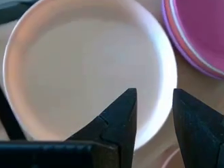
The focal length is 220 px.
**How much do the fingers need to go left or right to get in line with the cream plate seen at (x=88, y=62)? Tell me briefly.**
66 mm to the left, roughly.

